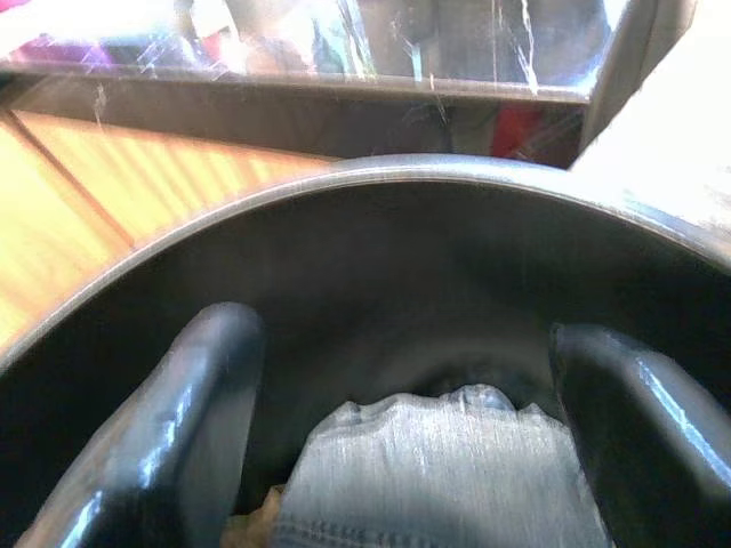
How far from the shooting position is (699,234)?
0.127m

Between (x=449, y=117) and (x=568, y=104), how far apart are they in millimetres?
95

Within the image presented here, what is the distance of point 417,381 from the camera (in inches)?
10.99

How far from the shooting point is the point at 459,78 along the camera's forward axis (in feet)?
1.200

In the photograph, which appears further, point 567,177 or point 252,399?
point 567,177

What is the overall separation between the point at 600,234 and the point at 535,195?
0.94 inches

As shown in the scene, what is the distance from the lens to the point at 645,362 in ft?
0.242

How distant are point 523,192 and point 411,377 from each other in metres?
0.159

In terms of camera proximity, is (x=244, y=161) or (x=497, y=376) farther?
(x=244, y=161)

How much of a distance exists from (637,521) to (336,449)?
248 mm

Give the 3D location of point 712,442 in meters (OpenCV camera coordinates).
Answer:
(0.044, 0.022, 0.060)

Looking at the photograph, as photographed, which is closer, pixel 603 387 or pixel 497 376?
pixel 603 387

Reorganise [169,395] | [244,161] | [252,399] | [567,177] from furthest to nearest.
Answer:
1. [244,161]
2. [567,177]
3. [252,399]
4. [169,395]

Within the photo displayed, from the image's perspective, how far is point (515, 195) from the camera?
0.150m

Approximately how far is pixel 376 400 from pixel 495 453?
0.077 metres

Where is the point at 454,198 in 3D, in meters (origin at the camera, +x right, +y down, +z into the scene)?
(0.029, -0.026, 0.163)

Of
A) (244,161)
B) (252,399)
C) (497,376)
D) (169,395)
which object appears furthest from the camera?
(244,161)

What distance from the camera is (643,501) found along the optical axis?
0.069m

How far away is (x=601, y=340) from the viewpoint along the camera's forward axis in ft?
0.277

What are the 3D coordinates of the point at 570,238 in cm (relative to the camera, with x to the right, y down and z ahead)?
(6.7, -1.2, 15.5)

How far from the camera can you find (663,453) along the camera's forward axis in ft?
0.211

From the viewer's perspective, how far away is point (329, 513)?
0.913ft

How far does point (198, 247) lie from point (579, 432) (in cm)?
14.2
